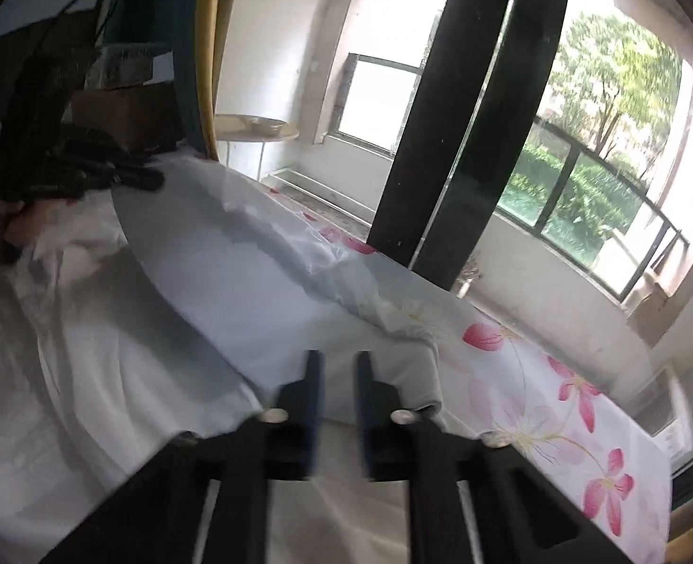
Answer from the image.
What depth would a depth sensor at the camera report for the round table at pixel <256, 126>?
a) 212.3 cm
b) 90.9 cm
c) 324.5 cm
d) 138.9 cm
b
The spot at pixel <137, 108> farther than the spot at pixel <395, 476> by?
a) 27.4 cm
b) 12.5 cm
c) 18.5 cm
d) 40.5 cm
a
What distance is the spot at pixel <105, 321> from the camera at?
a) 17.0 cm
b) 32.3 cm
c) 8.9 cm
a
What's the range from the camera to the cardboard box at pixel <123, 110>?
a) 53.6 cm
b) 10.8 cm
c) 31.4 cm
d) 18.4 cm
c
